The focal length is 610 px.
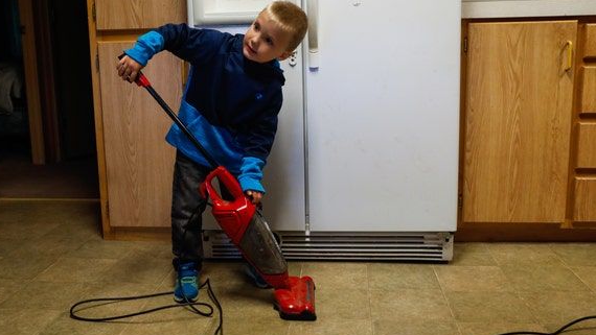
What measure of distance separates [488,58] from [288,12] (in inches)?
35.5

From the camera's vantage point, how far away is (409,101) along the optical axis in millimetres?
2037

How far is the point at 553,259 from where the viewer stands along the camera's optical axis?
86.1 inches

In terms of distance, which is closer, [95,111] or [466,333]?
[466,333]

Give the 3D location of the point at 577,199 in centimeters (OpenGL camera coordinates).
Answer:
(105, -12, -229)

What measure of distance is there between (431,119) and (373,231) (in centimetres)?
43

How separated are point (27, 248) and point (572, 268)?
201 centimetres

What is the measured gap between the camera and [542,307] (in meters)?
1.77

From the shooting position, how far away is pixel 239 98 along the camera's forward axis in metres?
1.79

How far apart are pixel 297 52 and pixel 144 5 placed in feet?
2.12

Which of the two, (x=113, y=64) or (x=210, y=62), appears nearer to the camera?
(x=210, y=62)

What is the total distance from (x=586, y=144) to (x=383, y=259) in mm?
867

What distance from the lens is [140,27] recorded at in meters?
2.25

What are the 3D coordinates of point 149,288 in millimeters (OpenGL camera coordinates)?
(-480, -391, -1948)

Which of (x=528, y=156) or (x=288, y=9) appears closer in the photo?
(x=288, y=9)

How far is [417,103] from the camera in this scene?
80.1 inches

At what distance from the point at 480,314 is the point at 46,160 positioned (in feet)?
10.6

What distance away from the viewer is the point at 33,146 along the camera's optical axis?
401cm

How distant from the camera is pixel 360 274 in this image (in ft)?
6.71

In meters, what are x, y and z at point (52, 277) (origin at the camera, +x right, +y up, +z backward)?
(-0.84, -0.37, -2.05)

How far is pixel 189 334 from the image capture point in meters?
1.62
